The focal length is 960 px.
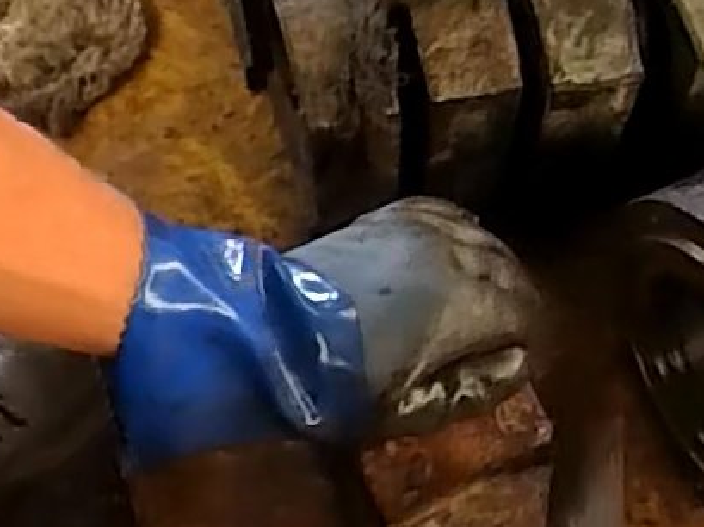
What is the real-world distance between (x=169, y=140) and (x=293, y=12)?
0.223 m

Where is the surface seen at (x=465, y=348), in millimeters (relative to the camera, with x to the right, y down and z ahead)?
(48, 36, 408)

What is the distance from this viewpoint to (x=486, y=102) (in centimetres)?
60.2

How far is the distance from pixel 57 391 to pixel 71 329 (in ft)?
1.021

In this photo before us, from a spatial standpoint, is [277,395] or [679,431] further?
[679,431]

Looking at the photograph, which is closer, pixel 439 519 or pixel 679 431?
pixel 439 519

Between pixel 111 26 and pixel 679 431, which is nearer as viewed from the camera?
pixel 679 431

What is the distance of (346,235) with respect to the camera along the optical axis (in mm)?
441

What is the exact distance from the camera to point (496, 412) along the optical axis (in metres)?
0.432

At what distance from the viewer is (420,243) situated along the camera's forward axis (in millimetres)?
423

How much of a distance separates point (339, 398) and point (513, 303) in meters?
0.090

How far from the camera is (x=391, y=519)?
16.83 inches

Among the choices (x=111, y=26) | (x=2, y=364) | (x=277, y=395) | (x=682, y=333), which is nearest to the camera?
(x=277, y=395)

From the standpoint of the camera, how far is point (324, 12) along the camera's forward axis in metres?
0.598

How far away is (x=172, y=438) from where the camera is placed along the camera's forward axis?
15.65 inches

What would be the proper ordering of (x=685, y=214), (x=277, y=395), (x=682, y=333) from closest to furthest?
(x=277, y=395), (x=685, y=214), (x=682, y=333)

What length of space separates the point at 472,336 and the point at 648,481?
29.5cm

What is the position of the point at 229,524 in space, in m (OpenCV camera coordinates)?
(-0.081, 0.173, 0.644)

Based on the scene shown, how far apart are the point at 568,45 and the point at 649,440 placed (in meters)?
0.264

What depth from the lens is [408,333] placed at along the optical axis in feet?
1.311

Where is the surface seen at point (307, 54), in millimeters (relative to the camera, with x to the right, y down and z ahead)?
(-28, -129, 592)

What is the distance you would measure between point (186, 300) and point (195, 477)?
315 mm

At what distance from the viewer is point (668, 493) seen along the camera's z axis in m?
0.637
